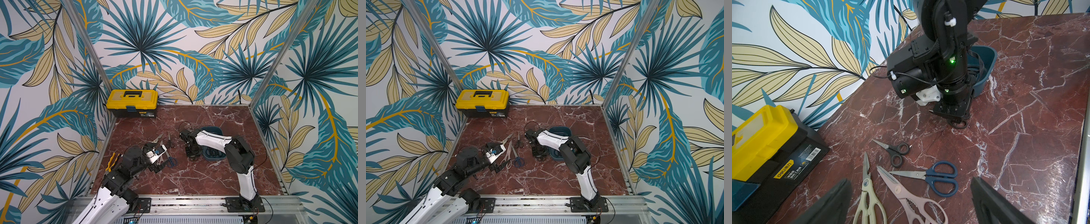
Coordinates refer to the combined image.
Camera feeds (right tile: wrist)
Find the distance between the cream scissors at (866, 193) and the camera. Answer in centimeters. 31.0 centimeters
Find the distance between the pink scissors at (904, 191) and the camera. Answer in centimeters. 28.4 centimeters
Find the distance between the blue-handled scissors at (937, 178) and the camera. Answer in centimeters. 27.5 centimeters
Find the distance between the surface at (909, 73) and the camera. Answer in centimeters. 19.9 centimeters
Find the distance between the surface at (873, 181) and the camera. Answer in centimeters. 32.9 centimeters
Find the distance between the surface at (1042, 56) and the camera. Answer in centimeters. 36.6 centimeters
